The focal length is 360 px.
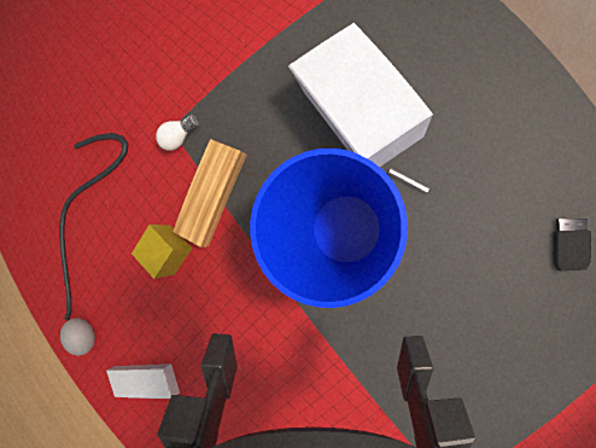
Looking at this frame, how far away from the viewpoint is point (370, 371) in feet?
0.87

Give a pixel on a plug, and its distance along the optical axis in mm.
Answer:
[572, 244], 219 mm

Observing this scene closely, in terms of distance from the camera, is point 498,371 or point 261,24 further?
point 261,24

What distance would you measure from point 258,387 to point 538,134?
1.044ft

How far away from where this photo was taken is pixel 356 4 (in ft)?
0.90

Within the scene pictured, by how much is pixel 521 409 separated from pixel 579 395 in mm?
60

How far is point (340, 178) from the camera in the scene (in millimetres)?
218

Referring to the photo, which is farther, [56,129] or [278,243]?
[56,129]

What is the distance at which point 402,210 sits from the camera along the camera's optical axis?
166 mm

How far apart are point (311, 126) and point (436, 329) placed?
18.8cm

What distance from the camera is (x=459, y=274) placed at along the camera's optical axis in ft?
0.82

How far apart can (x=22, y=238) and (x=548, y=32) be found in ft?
2.94

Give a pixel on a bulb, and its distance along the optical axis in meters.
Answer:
[175, 133], 0.287 meters

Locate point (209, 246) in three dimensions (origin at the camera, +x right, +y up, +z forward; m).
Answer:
(-0.076, -0.019, 0.299)

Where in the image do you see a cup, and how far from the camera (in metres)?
(328, 227), 0.271 metres

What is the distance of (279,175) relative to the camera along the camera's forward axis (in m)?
0.18

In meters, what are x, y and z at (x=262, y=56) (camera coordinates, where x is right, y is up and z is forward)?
(-0.033, 0.149, 0.292)

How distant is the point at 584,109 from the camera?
0.735 ft

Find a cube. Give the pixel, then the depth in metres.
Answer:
(161,250), 0.275 metres

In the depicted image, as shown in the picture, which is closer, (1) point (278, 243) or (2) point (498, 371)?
(1) point (278, 243)

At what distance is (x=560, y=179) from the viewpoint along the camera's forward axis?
230mm

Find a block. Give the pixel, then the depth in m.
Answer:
(362, 96), 0.213 m
